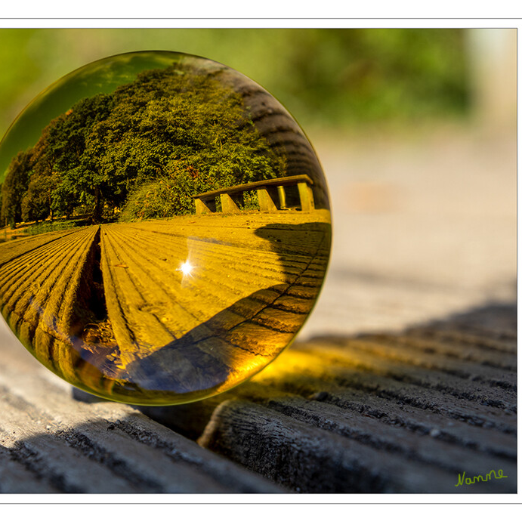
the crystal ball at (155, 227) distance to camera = 18 cm
